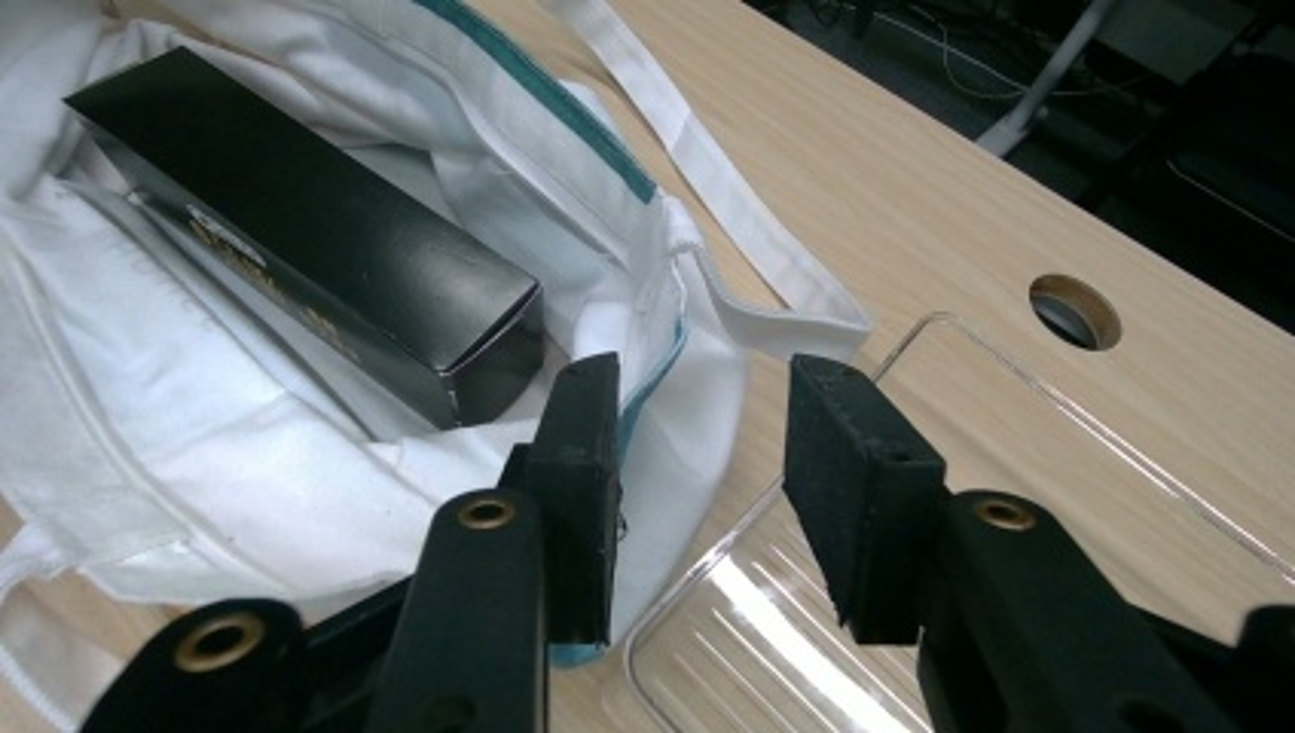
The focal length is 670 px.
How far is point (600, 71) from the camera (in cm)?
39.1
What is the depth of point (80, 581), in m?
0.206
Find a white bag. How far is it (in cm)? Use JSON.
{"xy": [218, 468], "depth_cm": 20.6}
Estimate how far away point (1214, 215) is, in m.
0.834
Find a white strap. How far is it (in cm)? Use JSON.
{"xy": [810, 291], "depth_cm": 31.0}
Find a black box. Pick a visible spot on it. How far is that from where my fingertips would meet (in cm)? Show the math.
Where the fingertips would meet: at (698, 404), depth ≈ 11.2 cm
Black box: at (416, 300), depth ≈ 21.4 cm
Forward = object depth − fingertip depth = 21.4 − 11.2 = 10.2 cm
Right of the fingertips ≈ -8.3 cm
Down from the fingertips ≈ -2.7 cm
Straight-line distance = √(forward² + right² + down²) = √(10.2² + (-8.3)² + (-2.7)²) = 13.4 cm
